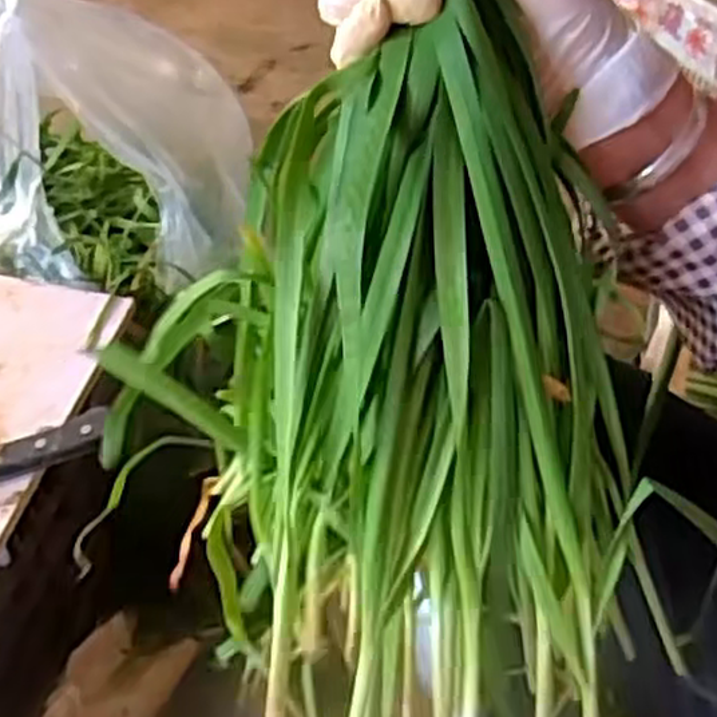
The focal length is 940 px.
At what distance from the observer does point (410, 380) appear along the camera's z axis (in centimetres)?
35.3

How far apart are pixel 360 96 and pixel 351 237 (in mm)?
54

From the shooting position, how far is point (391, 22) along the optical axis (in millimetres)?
329

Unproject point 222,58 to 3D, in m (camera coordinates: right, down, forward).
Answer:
(-0.268, -0.601, 1.824)

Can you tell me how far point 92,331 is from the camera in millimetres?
790

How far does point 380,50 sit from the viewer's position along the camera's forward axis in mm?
332

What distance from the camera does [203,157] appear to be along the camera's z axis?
33.64 inches

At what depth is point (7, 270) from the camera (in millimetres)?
846

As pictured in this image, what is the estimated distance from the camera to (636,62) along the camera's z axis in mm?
346

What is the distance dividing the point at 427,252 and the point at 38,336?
529 mm

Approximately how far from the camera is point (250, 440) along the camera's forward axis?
0.421 meters

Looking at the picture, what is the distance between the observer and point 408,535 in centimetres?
36.6

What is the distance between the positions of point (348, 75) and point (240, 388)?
0.160 metres

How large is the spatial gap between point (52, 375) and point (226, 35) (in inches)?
51.99

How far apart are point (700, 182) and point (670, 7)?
1026mm

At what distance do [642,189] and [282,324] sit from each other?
0.511 feet

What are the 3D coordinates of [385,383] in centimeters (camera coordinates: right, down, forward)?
(1.1, 0.8, 35.4)

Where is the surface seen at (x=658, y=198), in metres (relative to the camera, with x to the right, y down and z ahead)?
(0.124, -0.067, 0.376)
